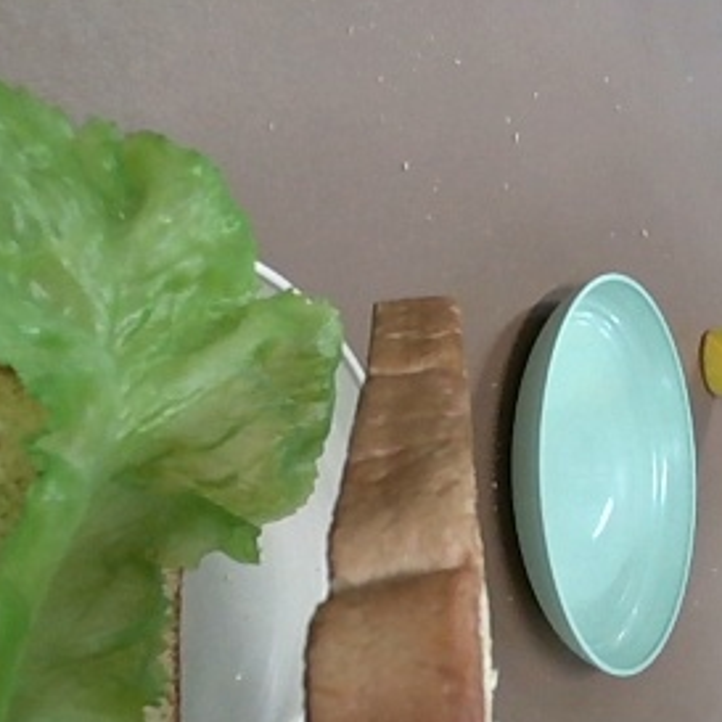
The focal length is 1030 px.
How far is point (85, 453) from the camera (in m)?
0.20
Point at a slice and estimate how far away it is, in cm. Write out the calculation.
Position in the image: (398, 638)
Endpoints: (316, 614), (487, 614)
Size in pixels = 487 - 316 = 171 px
Real size ≈ 1.7 cm
Distance = focal length * real size / size in pixels = 1030 * 1.7 / 171 = 10.2 cm
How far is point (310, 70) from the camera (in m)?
0.35
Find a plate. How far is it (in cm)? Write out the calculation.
Position in the image: (604, 435)
Endpoints: (602, 276), (602, 667)
Size in pixels = 667 - 276 = 391 px
Real size ≈ 19.1 cm
Distance = focal length * real size / size in pixels = 1030 * 19.1 / 391 = 50.3 cm
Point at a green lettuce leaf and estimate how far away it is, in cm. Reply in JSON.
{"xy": [80, 255], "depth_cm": 21.5}
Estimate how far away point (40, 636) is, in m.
0.20
